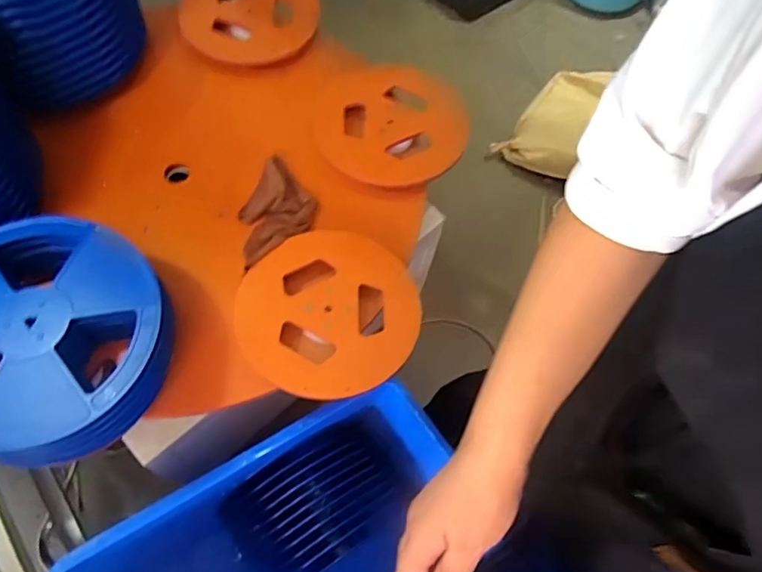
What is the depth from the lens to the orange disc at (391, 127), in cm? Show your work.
Edges: (313, 127), (469, 127)
True span parallel to the image plane: about 28.1 cm
Span in pixels = 469 - 313 = 156 px
Focal length: about 520 px
Distance = focal length * true span / span in pixels = 520 * 28.1 / 156 = 93.7 cm
